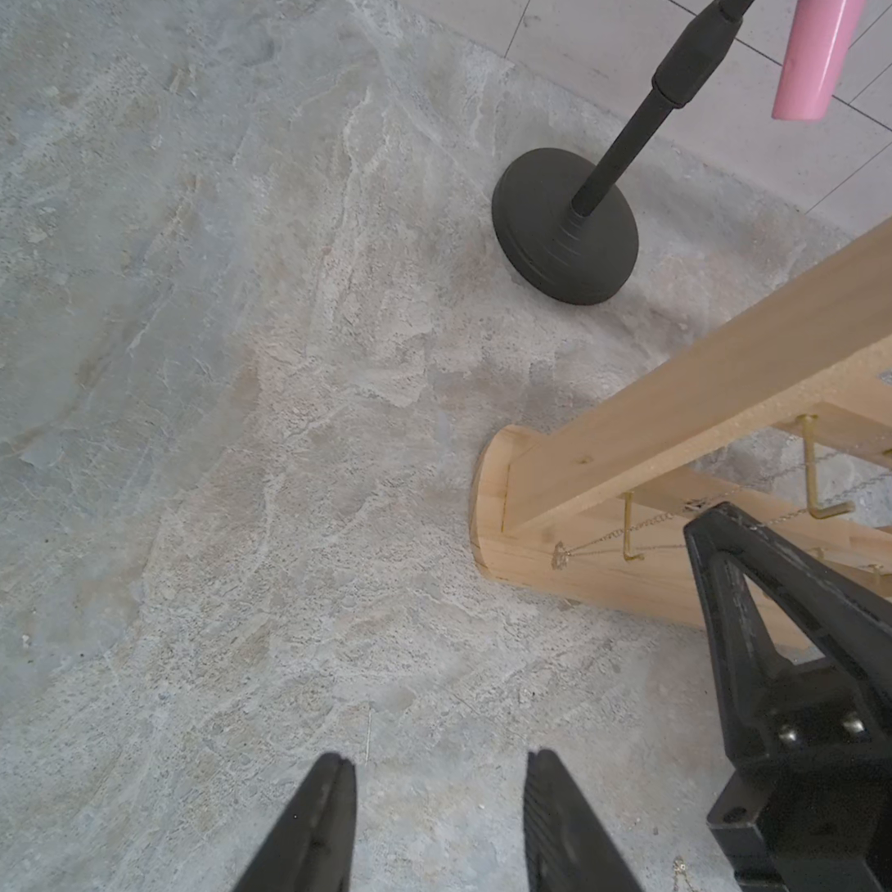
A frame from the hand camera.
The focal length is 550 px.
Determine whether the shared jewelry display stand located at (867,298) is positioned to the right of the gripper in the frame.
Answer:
yes
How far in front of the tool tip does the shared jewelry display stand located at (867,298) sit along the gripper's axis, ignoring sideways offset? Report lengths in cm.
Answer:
roughly 10 centimetres
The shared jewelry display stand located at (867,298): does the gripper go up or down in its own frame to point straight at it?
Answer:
up
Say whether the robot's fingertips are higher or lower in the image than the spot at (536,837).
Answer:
higher
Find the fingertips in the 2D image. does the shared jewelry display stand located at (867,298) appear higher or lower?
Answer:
higher
